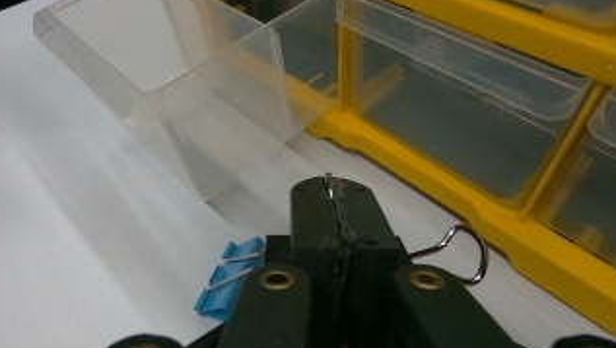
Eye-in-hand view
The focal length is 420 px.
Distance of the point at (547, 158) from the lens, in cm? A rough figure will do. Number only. 18
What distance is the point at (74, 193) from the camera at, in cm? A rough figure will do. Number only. 27
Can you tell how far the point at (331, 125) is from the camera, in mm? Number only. 269
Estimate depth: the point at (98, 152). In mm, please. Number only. 294
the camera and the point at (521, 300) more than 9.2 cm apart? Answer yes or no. yes
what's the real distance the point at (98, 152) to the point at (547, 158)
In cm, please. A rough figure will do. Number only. 27
